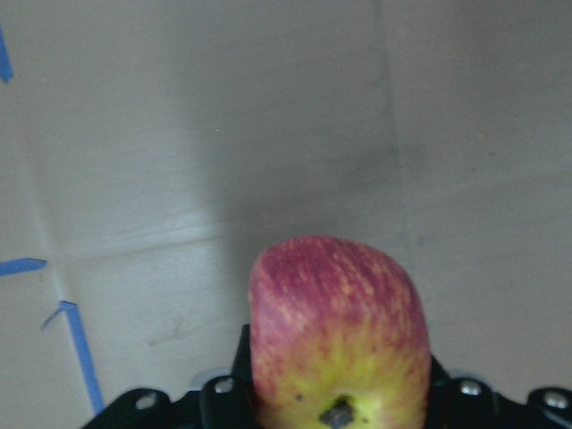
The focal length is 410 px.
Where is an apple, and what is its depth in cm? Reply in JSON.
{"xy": [340, 352], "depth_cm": 10.7}
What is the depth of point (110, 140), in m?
0.208
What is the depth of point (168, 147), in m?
0.209
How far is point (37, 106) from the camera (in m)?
0.205
